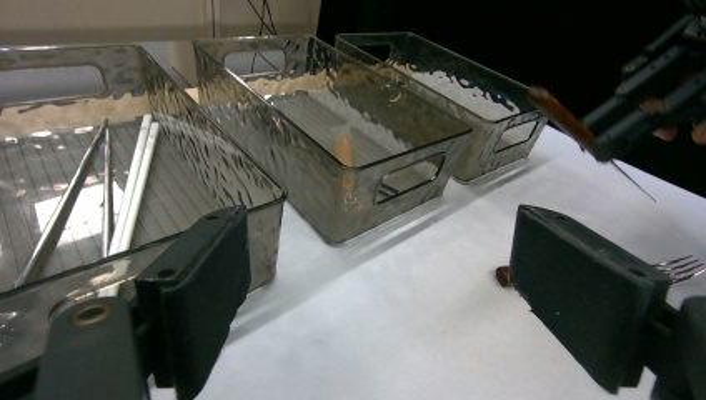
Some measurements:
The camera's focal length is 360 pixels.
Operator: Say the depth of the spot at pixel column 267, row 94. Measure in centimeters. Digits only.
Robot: 47.2
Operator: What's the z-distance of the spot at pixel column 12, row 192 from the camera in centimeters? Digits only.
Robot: 27.0
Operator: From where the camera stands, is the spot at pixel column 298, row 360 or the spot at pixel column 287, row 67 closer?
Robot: spot at pixel column 298, row 360
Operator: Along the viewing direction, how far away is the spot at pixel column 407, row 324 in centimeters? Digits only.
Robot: 24.6
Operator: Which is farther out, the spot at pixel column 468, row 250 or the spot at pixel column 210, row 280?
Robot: spot at pixel column 468, row 250
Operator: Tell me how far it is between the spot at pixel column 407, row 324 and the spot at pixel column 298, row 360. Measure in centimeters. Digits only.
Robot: 7.7
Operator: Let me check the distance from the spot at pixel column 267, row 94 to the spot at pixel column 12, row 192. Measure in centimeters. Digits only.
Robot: 28.2
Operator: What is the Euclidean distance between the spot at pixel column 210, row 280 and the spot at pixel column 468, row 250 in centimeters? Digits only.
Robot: 27.6
